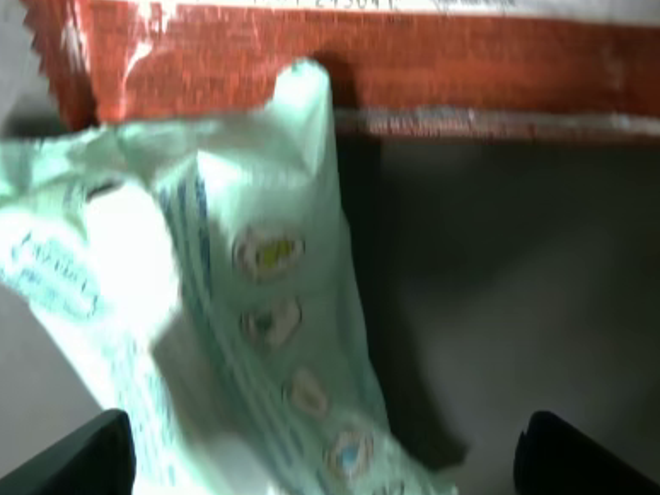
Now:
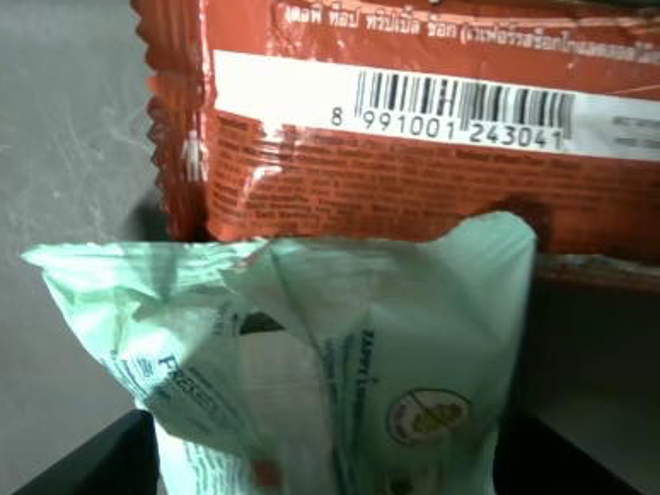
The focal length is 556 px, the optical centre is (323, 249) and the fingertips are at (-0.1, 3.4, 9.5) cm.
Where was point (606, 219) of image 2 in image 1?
[439, 71]
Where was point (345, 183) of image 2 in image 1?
[211, 56]
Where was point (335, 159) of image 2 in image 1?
[199, 33]
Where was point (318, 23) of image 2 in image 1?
out of view
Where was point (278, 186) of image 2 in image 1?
[153, 65]
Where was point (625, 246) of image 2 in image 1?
[459, 96]
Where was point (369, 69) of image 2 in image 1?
out of view
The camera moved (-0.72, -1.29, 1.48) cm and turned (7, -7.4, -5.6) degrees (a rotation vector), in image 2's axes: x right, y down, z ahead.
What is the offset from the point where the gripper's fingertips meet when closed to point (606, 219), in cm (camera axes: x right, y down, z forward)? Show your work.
Same point in image 1: (439, 71)
Lens distortion: small
With the camera's turn undone = (439, 71) rotated by (-7, 7.4, 5.6) degrees = (526, 154)
Shift in x = 526 − 606 = -80 px
Pixels from centre = 526 − 323 = 203 px
Depth = (focal length × move right − pixels from centre × move ahead) / shift = (556 × (-0.72) − 203 × 1.48) / (-80) = (-400.32 − 300.44) / (-80) = -700.76 / (-80) = 8.8 cm
Right of the camera = (x − centre x) × depth / focal length = (606 − 323) × 8.8 / 556 = 4.5 cm
Down from the camera = (y − centre y) × depth / focal length = (219 − 249) × 8.8 / 556 = -0.5 cm
From the fingertips = (right, down, depth) − fingertips = (4.5, -0.5, 8.8) − (-0.1, 3.4, 9.5) = (4.6, -3.9, -0.7) cm
Would closing now pinch that exact spot? no
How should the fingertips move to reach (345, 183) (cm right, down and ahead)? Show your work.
Same point in image 1: (211, 56)
Lens distortion: small
With the camera's turn undone = (211, 56) rotated by (-7, 7.4, 5.6) degrees = (302, 126)
Shift in y = 126 − 183 = -57 px
Pixels from centre = 126 − 249 = -123 px
Depth = (focal length × move down − pixels from centre × move ahead) / shift = (556 × (-1.29) − (-123) × 1.48) / (-57) = (-717.24 − (-182.04)) / (-57) = -535.2 / (-57) = 9.4 cm
Right of the camera = (x − centre x) × depth / focal length = (345 − 323) × 9.4 / 556 = 0.4 cm
Down from the camera = (y − centre y) × depth / focal length = (183 − 249) × 9.4 / 556 = -1.1 cm
From the fingertips = (right, down, depth) − fingertips = (0.4, -1.1, 9.4) − (-0.1, 3.4, 9.5) = (0.5, -4.5, -0.1) cm
Would closing now pinch that exact spot? no
